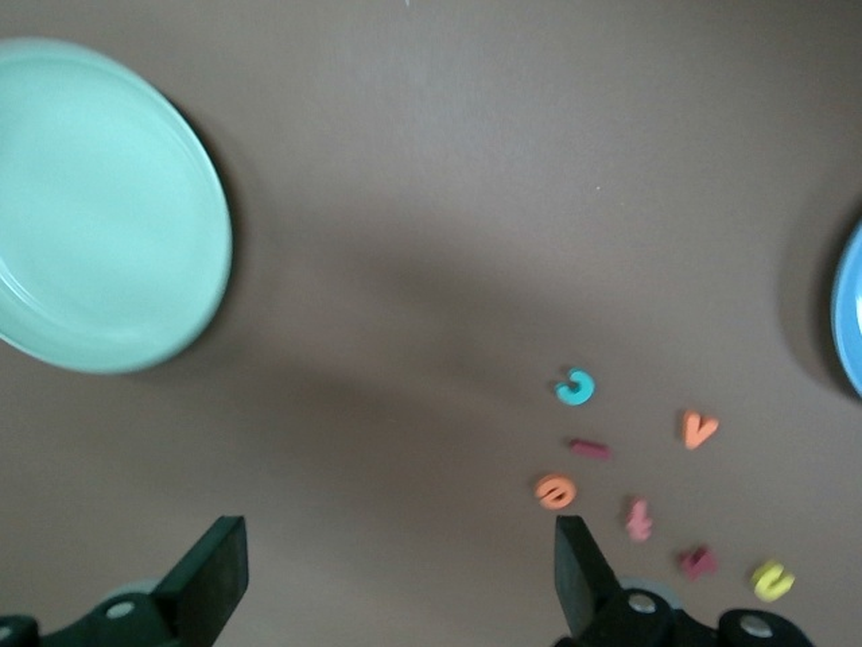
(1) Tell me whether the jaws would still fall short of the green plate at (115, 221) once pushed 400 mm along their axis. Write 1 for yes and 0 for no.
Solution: 0
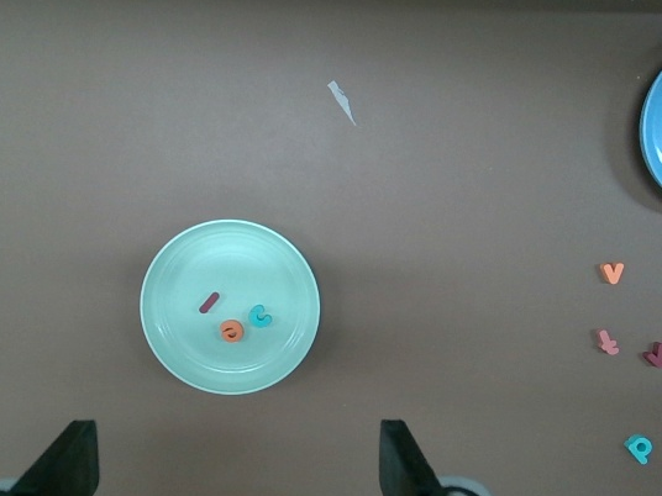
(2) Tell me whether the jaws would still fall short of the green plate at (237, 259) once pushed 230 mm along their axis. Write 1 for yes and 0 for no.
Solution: 1
